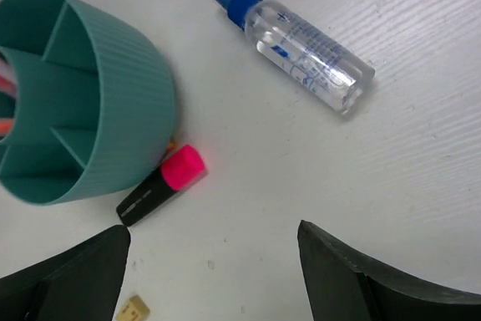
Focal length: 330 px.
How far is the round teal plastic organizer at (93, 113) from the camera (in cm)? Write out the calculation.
True span ≈ 14.6 cm
Opposite edges: (21, 199), (109, 15)
Span in pixels = sqrt((109 - 21)^2 + (199 - 15)^2) = 204 px
Distance = focal length * true span / span in pixels = 330 * 14.6 / 204 = 23.6 cm
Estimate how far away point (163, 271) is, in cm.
31.0
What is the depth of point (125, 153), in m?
0.225
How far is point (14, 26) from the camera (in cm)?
24.7
